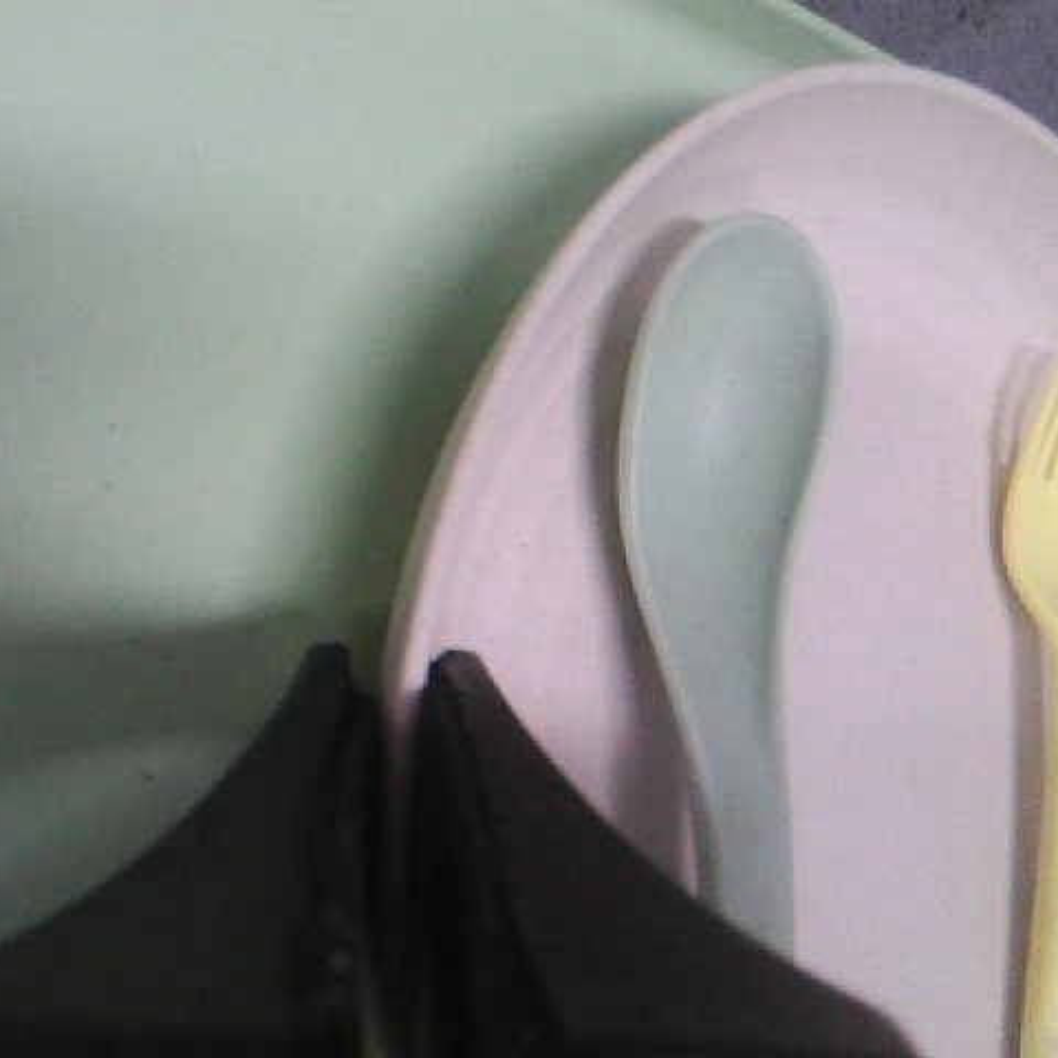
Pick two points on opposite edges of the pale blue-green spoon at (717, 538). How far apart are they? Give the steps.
True size ≈ 8.9 cm
Edges: (697, 809), (741, 216)
Apparent size = √((741 - 697)² + (809 - 216)²) = 595 px
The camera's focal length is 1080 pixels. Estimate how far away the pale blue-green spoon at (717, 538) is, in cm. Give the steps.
Distance from the camera = focal length · true size / apparent size = 1080 · 8.9 / 595 = 16.2 cm
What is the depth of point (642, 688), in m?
0.159
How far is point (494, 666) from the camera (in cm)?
14.5
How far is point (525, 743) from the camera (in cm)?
10.2
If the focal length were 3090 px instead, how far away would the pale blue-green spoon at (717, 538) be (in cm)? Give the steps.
Distance from the camera = focal length · true size / apparent size = 3090 · 8.9 / 595 = 46.2 cm
